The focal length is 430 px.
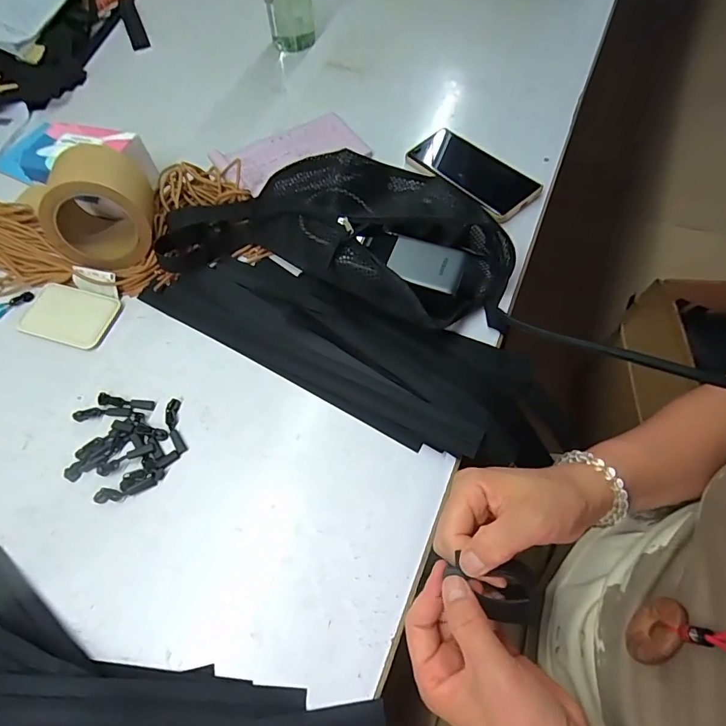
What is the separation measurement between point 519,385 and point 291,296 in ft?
0.84

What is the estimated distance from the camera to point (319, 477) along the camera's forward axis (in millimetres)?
381

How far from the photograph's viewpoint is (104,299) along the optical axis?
1.549 feet

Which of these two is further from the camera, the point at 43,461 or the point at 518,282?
the point at 518,282

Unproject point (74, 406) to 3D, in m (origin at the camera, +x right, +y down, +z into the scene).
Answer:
(-0.294, 0.045, 0.416)

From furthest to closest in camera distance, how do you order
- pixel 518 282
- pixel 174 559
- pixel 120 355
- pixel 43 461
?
pixel 518 282 > pixel 120 355 > pixel 43 461 > pixel 174 559

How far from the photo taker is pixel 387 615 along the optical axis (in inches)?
12.65

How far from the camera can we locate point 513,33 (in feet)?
3.24

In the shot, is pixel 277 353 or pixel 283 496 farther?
pixel 277 353

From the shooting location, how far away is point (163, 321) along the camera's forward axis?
1.525ft

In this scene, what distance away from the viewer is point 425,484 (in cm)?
37.3

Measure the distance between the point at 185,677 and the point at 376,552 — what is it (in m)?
0.17

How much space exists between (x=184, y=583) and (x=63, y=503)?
0.14 metres

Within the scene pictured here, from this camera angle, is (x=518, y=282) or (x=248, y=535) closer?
(x=248, y=535)

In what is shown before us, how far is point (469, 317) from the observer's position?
0.46 meters

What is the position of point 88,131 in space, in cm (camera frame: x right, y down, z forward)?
(-33.3, -27.7, 51.7)

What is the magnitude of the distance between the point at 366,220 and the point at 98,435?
0.34m

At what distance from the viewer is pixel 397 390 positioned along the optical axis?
0.41 meters

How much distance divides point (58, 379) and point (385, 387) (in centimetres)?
34.1

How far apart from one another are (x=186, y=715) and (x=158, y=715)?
0.02 m

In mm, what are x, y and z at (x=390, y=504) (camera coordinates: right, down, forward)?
(23, 125, 368)

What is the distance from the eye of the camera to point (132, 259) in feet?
1.60

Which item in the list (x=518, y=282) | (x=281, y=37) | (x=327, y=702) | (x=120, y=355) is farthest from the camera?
(x=281, y=37)
